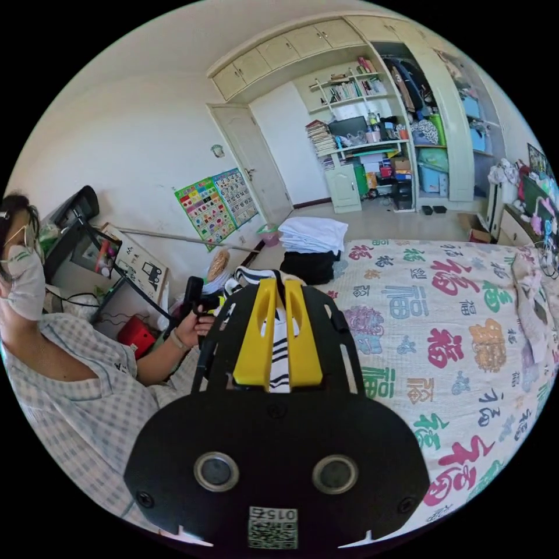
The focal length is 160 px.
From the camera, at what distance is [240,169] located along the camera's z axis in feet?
5.49

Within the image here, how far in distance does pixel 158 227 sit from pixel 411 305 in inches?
62.77

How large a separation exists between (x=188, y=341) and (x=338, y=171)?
208.7cm

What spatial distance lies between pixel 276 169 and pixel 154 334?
2705 mm

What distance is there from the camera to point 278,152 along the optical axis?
6.816ft

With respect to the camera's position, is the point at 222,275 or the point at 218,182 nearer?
the point at 222,275

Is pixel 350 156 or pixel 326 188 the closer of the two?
pixel 350 156

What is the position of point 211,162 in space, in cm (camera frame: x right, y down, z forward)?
(-72.1, -125.6, 133.9)

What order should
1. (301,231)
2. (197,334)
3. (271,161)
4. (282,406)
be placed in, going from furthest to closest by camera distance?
(271,161) → (301,231) → (197,334) → (282,406)

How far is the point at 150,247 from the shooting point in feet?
3.29

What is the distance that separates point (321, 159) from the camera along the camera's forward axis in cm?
167.1

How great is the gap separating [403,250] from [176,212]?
1588 mm

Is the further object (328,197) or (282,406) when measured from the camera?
(328,197)

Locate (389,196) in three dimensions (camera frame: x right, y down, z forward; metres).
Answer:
(1.525, -1.219, 1.798)

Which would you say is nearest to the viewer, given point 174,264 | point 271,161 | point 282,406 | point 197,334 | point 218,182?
point 282,406

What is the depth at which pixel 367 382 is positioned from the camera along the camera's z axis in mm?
319

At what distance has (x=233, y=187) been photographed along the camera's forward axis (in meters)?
1.62

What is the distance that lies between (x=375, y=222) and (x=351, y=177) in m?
0.59

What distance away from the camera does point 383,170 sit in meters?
1.50

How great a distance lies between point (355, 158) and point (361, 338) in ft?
6.91

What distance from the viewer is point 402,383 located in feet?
0.91

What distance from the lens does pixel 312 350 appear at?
0.07 m

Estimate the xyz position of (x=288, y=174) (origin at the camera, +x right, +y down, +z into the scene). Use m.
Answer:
(0.132, -1.764, 2.318)
